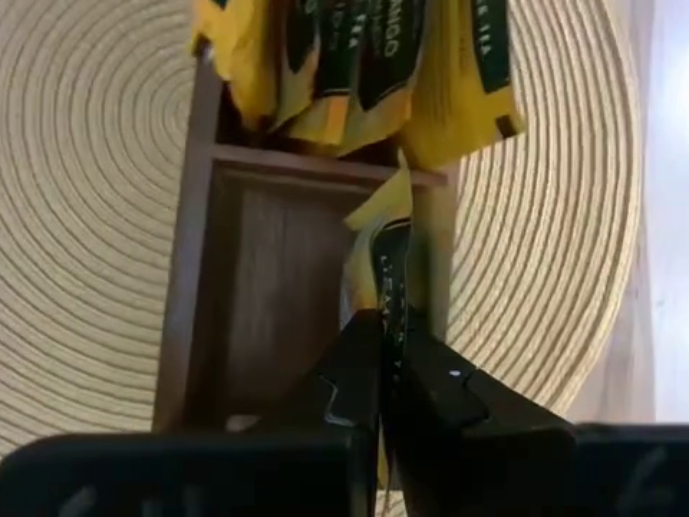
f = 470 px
> how about the spot at pixel [85, 376], is it farther than 0.07 meters from the camera
True or false?
True
> Report the depth value at the spot at pixel [164, 256]. No need to be exact. Tell me briefly.
That's 0.17 meters.
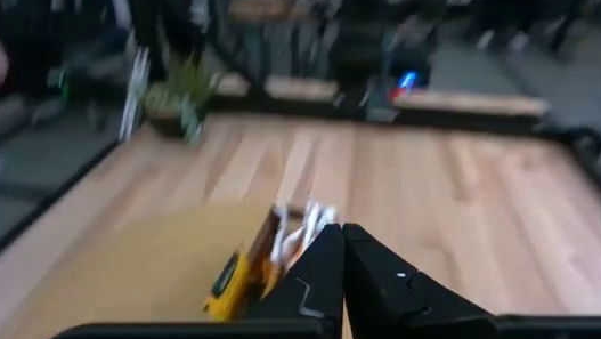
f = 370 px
> how about the spot at pixel [403, 307], is it farther than 0.08 meters from the camera
True or false?
False
> Report the depth value at the spot at pixel [559, 105]. No need to be exact. Tell me briefly.
That's 2.87 meters.
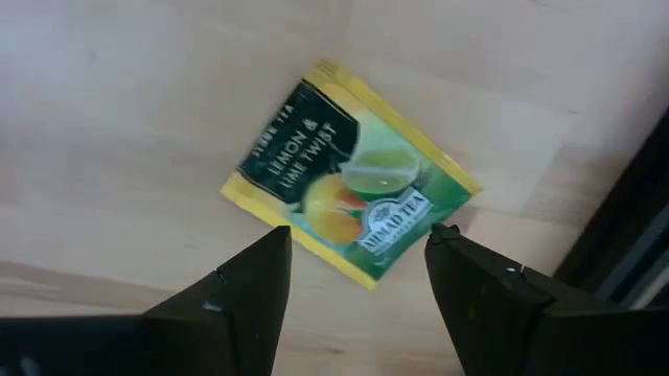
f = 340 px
> how about the spot at pixel [394, 240], is it farther than 0.29 meters from the camera
True or false?
False
> Report the depth value at the spot at pixel [497, 90]. No need to be exact. Tell me briefly.
That's 0.12 meters.
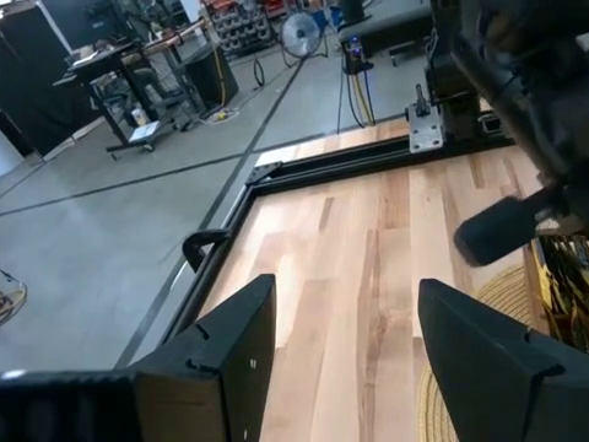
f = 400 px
> how about the spot at pixel [566, 158], is it farther than 0.28 meters from the camera
True or false?
False
> Report the depth value at the spot at pixel [503, 182]. No need to be exact. Tell me briefly.
That's 0.50 meters.
